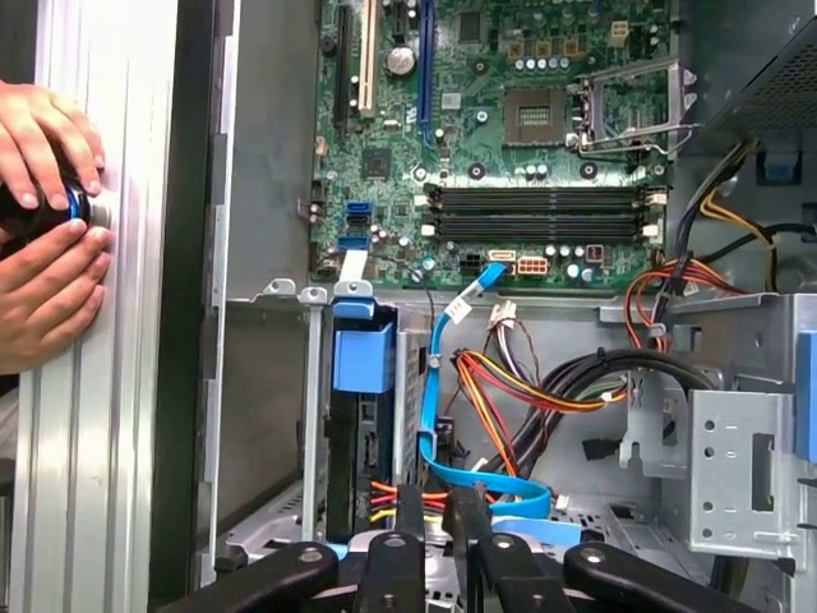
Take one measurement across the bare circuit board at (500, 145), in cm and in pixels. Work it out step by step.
Physical size ≈ 24.0 cm
Endpoints: (315, 145), (672, 145)
Apparent size = 672 - 315 = 357 px
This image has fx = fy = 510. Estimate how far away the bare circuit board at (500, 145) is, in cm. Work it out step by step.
Depth = focal length * physical size / apparent size = 510 * 24.0 / 357 = 34.3 cm
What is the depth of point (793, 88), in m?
0.243
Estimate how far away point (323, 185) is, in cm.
36.2
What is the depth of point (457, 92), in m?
0.355
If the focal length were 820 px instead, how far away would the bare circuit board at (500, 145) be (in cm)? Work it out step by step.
Depth = focal length * physical size / apparent size = 820 * 24.0 / 357 = 55.1 cm
